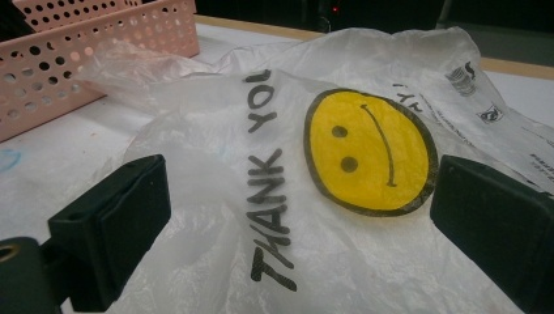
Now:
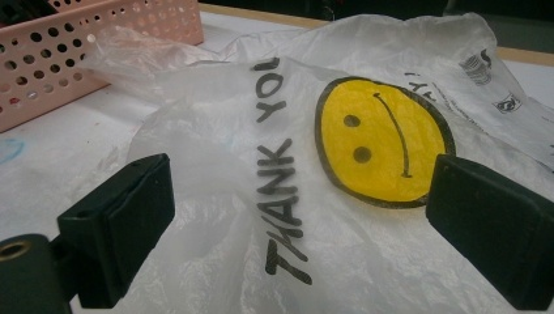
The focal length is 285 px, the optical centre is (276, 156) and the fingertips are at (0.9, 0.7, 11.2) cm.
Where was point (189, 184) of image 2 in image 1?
[180, 194]
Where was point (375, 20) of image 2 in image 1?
[364, 33]
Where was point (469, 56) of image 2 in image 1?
[455, 68]
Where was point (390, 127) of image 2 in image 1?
[376, 137]
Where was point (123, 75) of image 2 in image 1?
[119, 86]
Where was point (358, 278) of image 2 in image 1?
[342, 284]
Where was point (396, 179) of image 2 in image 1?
[381, 188]
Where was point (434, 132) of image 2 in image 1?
[418, 143]
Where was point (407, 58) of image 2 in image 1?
[395, 69]
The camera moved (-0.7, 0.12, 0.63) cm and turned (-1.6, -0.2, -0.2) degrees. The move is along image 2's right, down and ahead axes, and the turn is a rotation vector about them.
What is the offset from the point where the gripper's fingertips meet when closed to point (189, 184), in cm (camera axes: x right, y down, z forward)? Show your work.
Same point in image 1: (180, 194)
Lens distortion: small
Corrected for the turn = (180, 194) rotated by (1.6, 0.2, 0.2) degrees = (181, 186)
Shift in x = 181 - 189 = -8 px, too small to triangulate
Depth ≈ 19.9 cm
Right of the camera = (x - centre x) · depth / focal length = (189 - 276) · 19.9 / 285 = -6.1 cm
Down from the camera = (y - centre y) · depth / focal length = (184 - 156) · 19.9 / 285 = 2.0 cm
From the fingertips = (right, down, depth) - fingertips = (-6.1, 2.0, 19.9) - (0.9, 0.7, 11.2) = (-7.0, 1.3, 8.7) cm
Is that point where the fingertips would close? no
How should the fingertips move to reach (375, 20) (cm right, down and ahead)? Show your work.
Same point in image 1: (364, 33)
Lens distortion: small
Corrected for the turn = (364, 33) rotated by (1.6, 0.2, 0.2) degrees = (367, 24)
Shift in x = 367 - 375 = -8 px, too small to triangulate
Depth ≈ 29.3 cm
Right of the camera ≈ 10.3 cm
Down from the camera ≈ -14.1 cm
From the fingertips = (right, down, depth) - fingertips = (10.3, -14.1, 29.3) - (0.9, 0.7, 11.2) = (9.4, -14.8, 18.1) cm
Is that point where the fingertips would close? no
